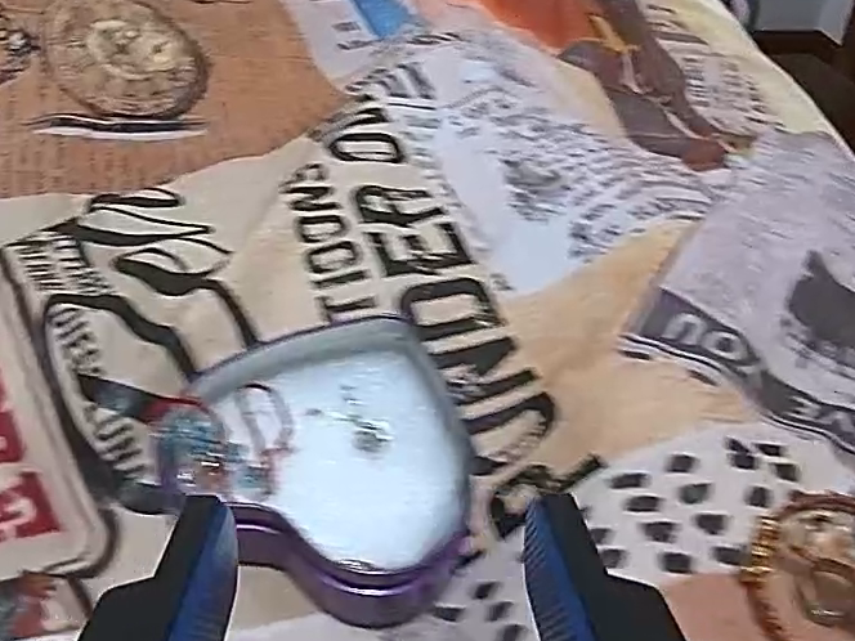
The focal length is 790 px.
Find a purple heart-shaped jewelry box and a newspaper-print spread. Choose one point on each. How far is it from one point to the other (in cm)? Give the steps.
Purple heart-shaped jewelry box: at (349, 480), depth ≈ 24.0 cm
Newspaper-print spread: at (510, 158), depth ≈ 38.9 cm
Difference across the image ≈ 15.0 cm
Depth difference = 38.9 − 24.0 = 14.9 cm
Distance = √(difference across the image² + depth difference²) = √(15.0² + 14.9²) = 21.1 cm
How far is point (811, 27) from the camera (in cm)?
200.8
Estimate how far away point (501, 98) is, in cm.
43.9
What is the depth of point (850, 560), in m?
0.205
